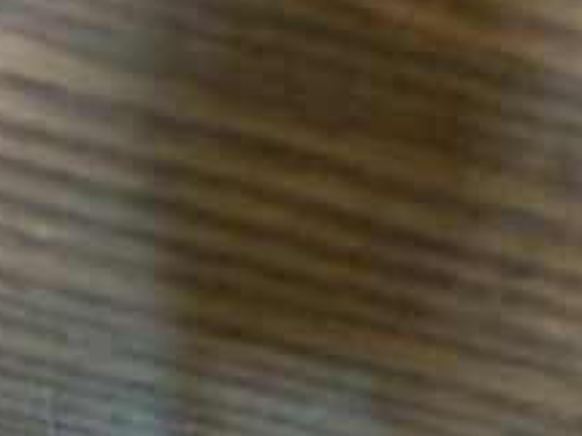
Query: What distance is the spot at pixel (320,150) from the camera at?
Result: 7.9 cm
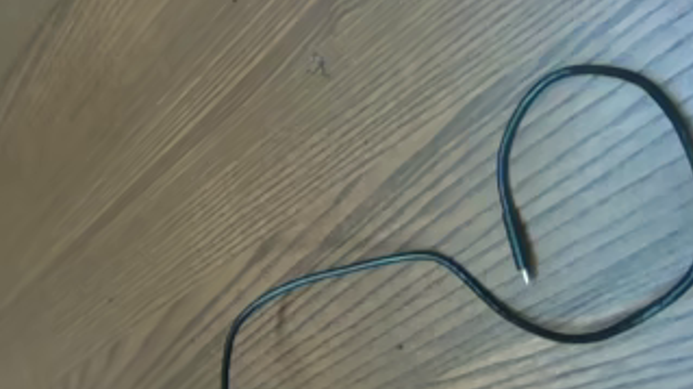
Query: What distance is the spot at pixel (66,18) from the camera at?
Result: 53.9 cm
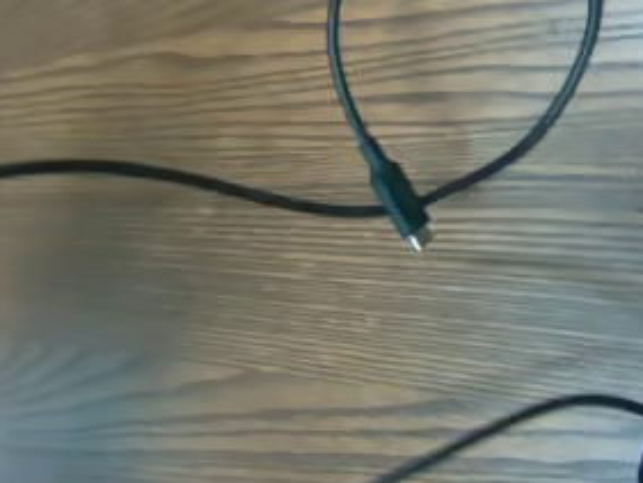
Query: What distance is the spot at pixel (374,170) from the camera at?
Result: 30.2 cm
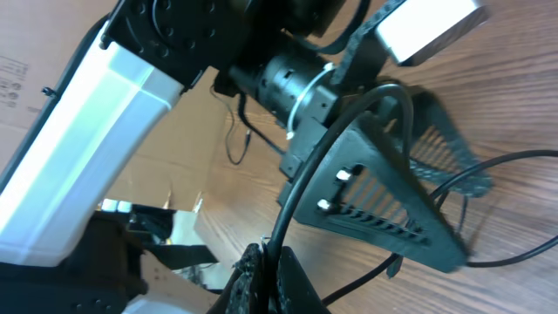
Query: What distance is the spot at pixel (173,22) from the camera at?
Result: 15.6 cm
